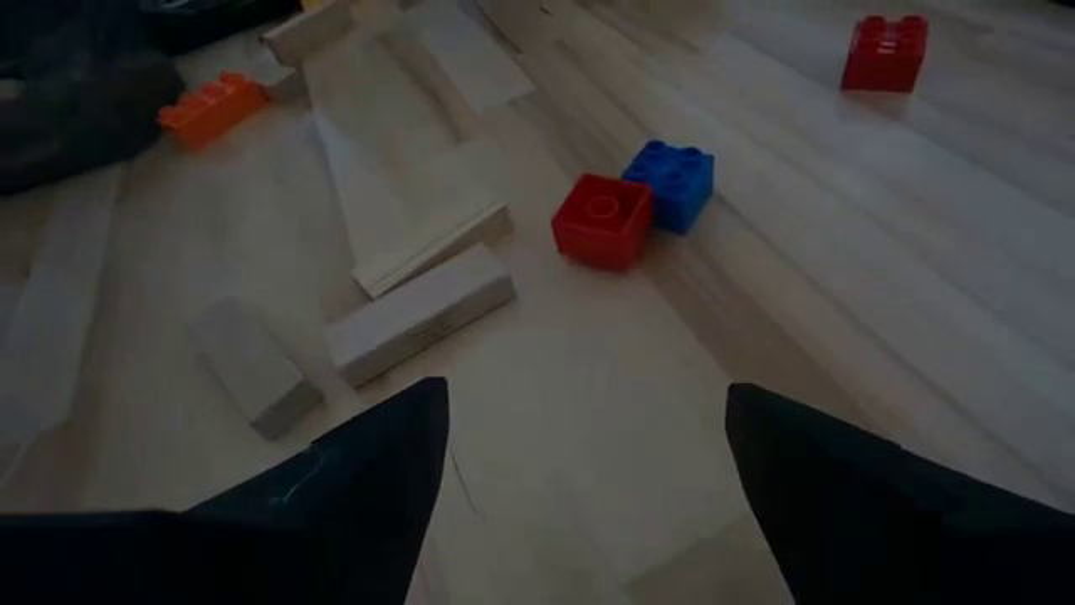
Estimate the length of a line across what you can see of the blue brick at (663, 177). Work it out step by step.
Actual size ≈ 3.5 cm
Endpoints: (635, 158), (703, 204)
Size in the image = sqrt((703 - 635)^2 + (204 - 158)^2) = 82 px
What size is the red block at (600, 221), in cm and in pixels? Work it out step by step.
Actual size ≈ 3.9 cm
Endpoints: (554, 214), (648, 230)
Size in the image = sqrt((648 - 554)^2 + (230 - 214)^2) = 95 px
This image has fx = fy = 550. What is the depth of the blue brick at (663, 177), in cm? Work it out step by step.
Depth = focal length * actual size / size in the image = 550 * 3.5 / 82 = 23.5 cm
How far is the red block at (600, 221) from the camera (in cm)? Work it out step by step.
Depth = focal length * actual size / size in the image = 550 * 3.9 / 95 = 22.6 cm
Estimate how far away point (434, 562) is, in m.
0.167
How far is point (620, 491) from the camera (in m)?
0.170
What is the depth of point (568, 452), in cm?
18.1
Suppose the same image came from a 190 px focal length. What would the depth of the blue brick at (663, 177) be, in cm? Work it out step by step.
Depth = focal length * actual size / size in the image = 190 * 3.5 / 82 = 8.1 cm
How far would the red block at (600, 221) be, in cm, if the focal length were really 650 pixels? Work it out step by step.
Depth = focal length * actual size / size in the image = 650 * 3.9 / 95 = 26.7 cm
